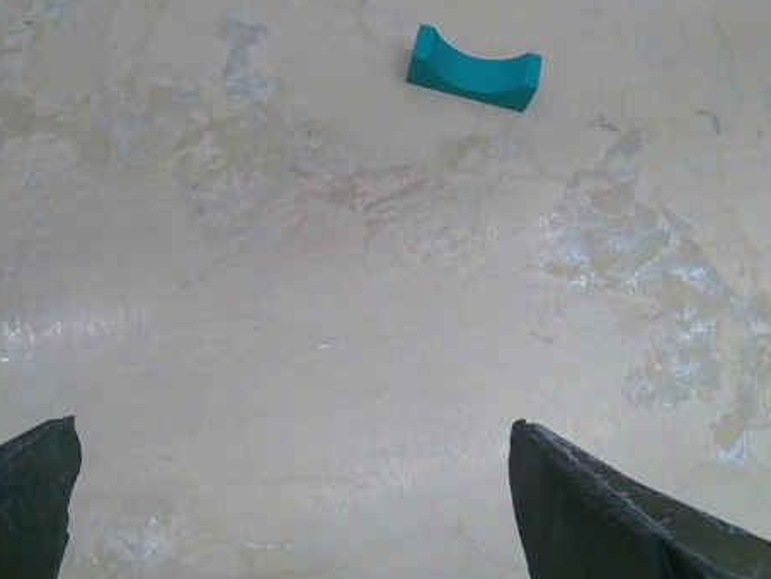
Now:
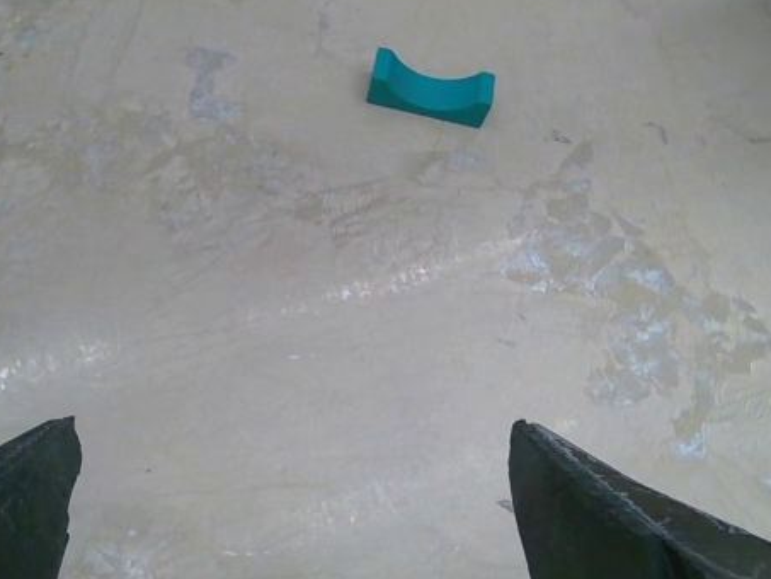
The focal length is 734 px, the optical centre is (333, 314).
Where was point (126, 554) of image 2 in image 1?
[147, 542]
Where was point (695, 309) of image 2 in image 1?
[741, 309]
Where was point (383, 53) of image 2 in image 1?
[425, 31]
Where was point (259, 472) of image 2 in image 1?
[284, 464]
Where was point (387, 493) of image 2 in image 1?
[414, 489]
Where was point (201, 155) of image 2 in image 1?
[233, 134]
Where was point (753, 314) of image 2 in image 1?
out of view
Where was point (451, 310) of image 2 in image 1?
[487, 303]
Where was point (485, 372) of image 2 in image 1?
[520, 368]
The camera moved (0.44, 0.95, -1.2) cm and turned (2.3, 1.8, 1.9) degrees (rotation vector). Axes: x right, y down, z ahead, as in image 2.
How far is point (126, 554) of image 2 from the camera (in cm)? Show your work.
Same point in image 1: (147, 542)
Lens distortion: small
Corrected for the turn = (147, 542) rotated by (-2.3, -1.8, -1.9) degrees = (128, 583)
Shift in y = 583 − 554 = 29 px
Pixels from centre = 583 − 314 = 269 px
Depth = (focal length × move down − pixels from centre × move ahead) ÷ shift = (734 × 0.95 − 269 × (-1.2)) ÷ 29 = (697.3 − (-322.8)) ÷ 29 = 1020.1 ÷ 29 = 35.2 cm
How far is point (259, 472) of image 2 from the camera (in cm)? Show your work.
Same point in image 1: (284, 464)
Lens distortion: small
Corrected for the turn = (284, 464) rotated by (-2.3, -1.8, -1.9) degrees = (266, 497)
Shift in y = 497 − 472 = 25 px
Pixels from centre = 497 − 314 = 183 px
Depth = (focal length × move down − pixels from centre × move ahead) ÷ shift = (734 × 0.95 − 183 × (-1.2)) ÷ 25 = (697.3 − (-219.6)) ÷ 25 = 916.9 ÷ 25 = 36.7 cm
